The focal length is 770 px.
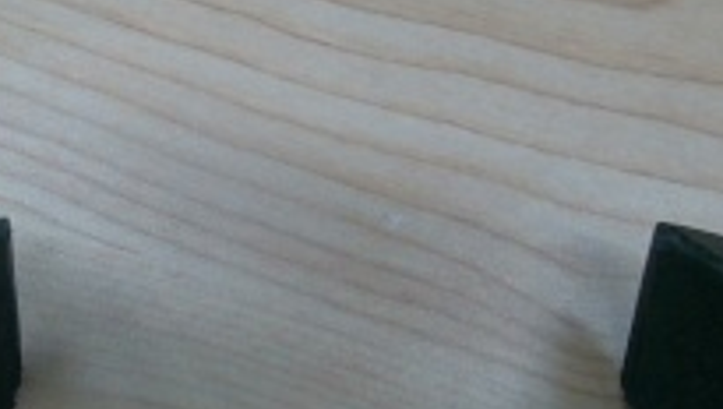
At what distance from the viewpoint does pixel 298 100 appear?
0.124 m

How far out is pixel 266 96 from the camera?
0.123 meters

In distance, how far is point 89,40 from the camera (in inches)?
4.91

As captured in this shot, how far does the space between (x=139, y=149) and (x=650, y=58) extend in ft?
0.281

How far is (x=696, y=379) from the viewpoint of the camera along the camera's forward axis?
85 millimetres

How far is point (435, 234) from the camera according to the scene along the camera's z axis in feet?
0.377

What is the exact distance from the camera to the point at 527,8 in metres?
0.139

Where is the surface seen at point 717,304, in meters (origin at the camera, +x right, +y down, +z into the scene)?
(0.035, 0.010, 0.082)

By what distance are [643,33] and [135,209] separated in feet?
0.296

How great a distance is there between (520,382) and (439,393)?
0.011 metres

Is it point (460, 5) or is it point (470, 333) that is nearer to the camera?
point (470, 333)

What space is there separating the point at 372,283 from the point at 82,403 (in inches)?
1.69

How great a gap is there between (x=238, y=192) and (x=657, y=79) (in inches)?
2.82

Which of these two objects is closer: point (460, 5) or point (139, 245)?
point (139, 245)

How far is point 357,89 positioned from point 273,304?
4.0 cm

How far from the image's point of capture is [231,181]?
0.115 meters

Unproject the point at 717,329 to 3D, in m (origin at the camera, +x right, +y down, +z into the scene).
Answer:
(0.035, 0.013, 0.082)

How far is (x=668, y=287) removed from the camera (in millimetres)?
89

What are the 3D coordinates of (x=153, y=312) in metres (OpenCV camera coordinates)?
(-0.029, 0.015, 0.103)

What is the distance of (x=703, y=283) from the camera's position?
0.276 feet
